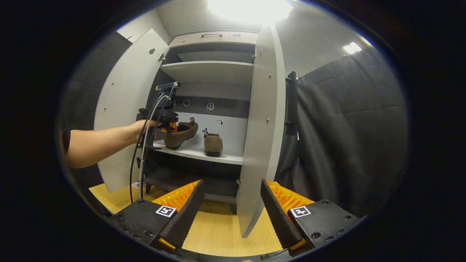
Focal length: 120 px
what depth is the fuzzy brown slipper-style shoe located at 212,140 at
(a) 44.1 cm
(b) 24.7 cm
a
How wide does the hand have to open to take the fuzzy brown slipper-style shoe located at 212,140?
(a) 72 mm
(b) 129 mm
a
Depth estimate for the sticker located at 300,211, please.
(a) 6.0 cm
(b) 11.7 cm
a
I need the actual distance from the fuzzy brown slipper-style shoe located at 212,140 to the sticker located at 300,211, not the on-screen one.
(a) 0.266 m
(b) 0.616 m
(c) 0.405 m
c
